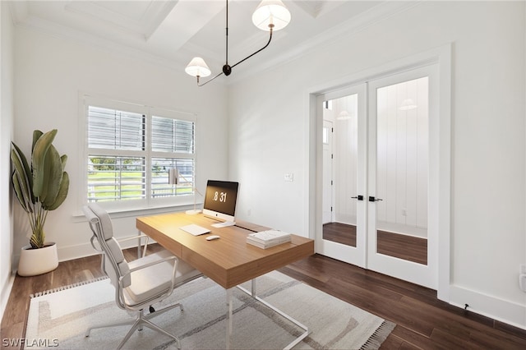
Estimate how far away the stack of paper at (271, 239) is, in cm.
177.1
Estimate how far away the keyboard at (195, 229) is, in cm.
211.7
